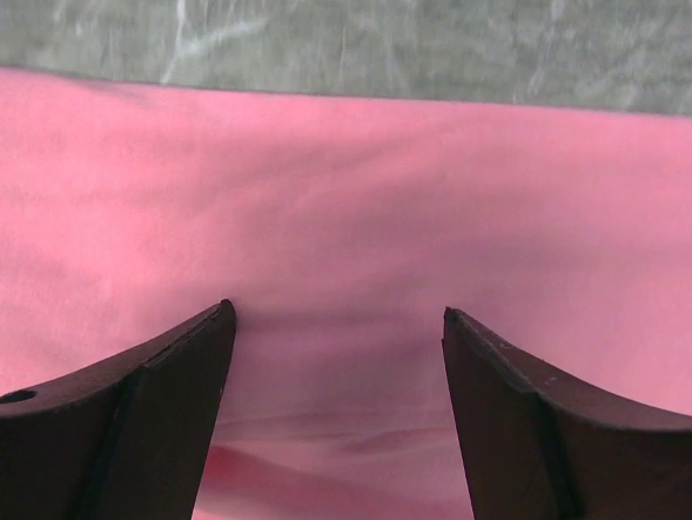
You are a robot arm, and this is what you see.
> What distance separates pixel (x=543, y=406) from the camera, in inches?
2.9 inches.
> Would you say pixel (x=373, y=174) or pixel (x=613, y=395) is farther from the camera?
Pixel (x=373, y=174).
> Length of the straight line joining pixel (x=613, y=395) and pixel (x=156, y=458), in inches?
3.6 inches.
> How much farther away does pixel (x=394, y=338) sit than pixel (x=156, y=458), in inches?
2.6 inches.
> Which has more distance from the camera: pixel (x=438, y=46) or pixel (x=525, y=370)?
Pixel (x=438, y=46).
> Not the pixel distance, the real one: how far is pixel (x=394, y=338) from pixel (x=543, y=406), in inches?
3.6 inches.
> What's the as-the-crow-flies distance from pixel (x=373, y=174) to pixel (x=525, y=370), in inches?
3.4 inches.
